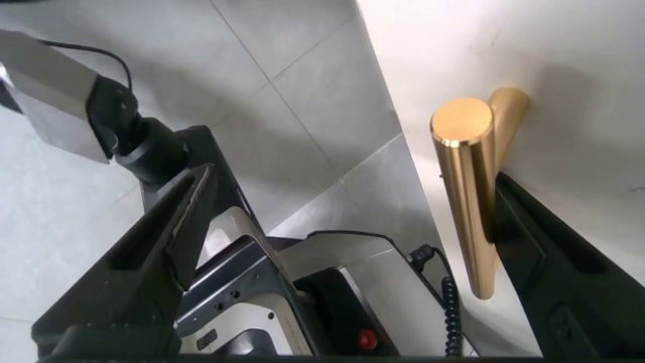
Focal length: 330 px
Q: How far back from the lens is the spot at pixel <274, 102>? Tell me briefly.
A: Roughly 79 centimeters from the viewpoint.
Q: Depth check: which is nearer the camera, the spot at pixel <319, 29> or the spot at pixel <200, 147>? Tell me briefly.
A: I'd say the spot at pixel <200, 147>.
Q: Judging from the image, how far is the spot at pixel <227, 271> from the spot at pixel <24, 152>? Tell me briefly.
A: Around 52 centimeters, point to point.
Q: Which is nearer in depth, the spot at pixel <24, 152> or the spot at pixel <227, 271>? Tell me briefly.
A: The spot at pixel <227, 271>, by the look of it.
